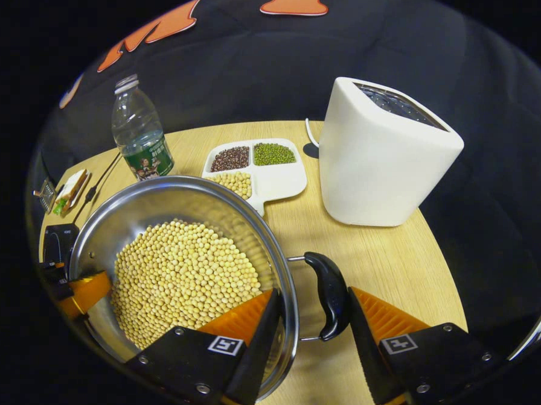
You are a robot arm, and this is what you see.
<question>How far is the surface at (x=165, y=238) from me, looking through this camera, in centimeters? Number only.</question>
<answer>21.1</answer>
<question>The surface at (x=407, y=340) — depth, in centimeters? Number only.</question>
<answer>4.5</answer>
<question>How far is the surface at (x=208, y=338) to the surface at (x=257, y=307), in centimeters? Number only.</question>
<answer>4.8</answer>
<question>How far away does the surface at (x=349, y=314) sit from the point where this was shot, in centimeters? Number only.</question>
<answer>10.6</answer>
<question>Which lies at a shorter distance from the camera: the surface at (x=414, y=329) or the surface at (x=257, y=307)?</question>
<answer>surface at (x=414, y=329)</answer>
<question>How far away does the surface at (x=208, y=338) sit from the point where this was shot, in centimeters? Number only.</question>
<answer>6.3</answer>
